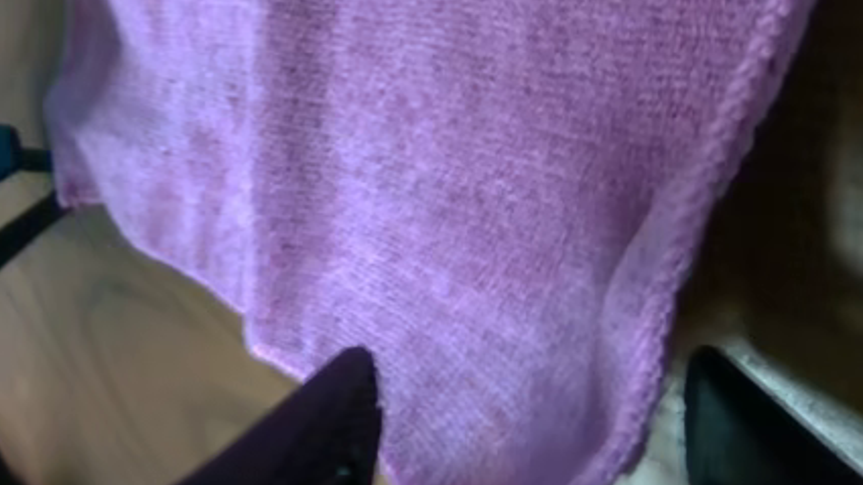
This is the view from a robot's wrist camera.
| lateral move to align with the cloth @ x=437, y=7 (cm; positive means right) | -2 |
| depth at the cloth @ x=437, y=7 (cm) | 14 |
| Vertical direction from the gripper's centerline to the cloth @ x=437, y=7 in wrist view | up |
